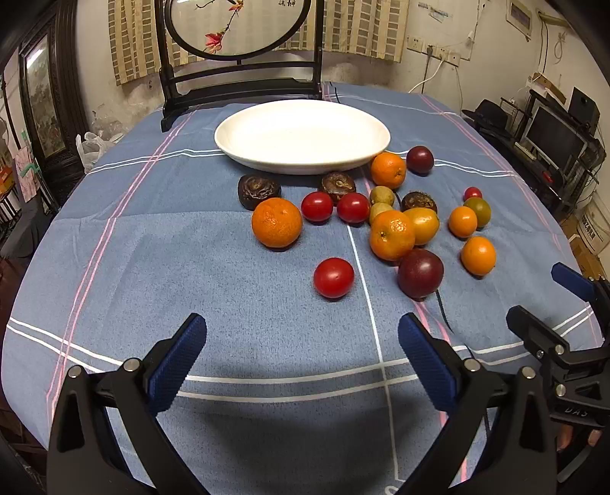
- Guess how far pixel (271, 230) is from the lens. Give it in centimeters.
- Estimated at 18.7 cm.
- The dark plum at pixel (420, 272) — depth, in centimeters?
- Roughly 15.9 cm from the viewpoint.
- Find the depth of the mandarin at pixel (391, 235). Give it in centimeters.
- Around 18.0 cm.
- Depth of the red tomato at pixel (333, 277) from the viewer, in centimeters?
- Approximately 16.3 cm.
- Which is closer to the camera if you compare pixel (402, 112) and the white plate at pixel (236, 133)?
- The nearer one is the white plate at pixel (236, 133).
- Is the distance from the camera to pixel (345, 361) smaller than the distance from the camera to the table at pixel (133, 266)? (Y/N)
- Y
